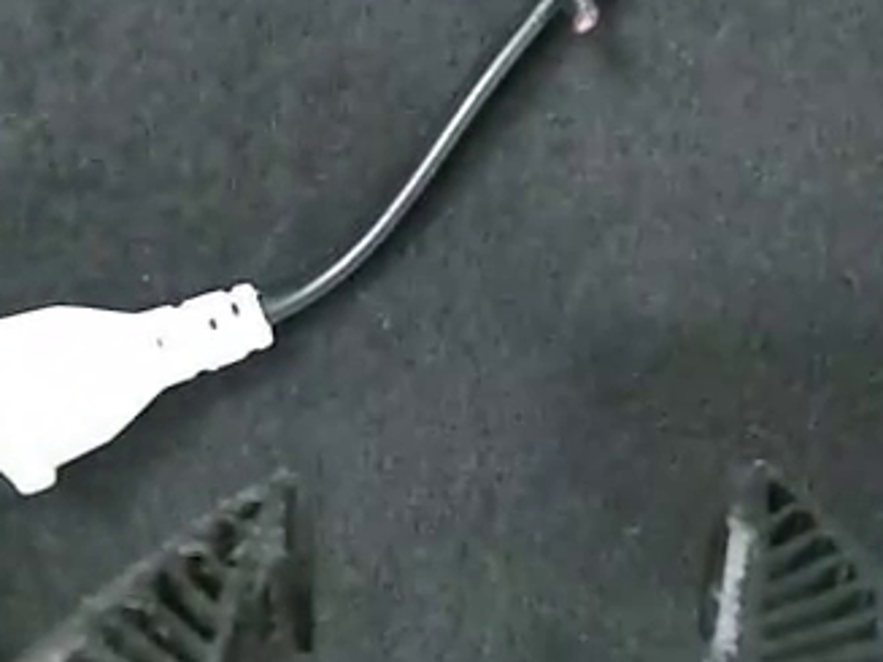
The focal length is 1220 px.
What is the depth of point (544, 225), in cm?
16.3
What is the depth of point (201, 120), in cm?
16.7
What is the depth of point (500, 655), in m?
0.162
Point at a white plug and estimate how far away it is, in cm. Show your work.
Position in the image: (63, 374)
Endpoints: (64, 305), (79, 455)
Size in pixels = sqrt((79 - 64)^2 + (455 - 305)^2) = 151 px
True size ≈ 2.0 cm
Distance = focal length * true size / size in pixels = 1220 * 2.0 / 151 = 16.2 cm
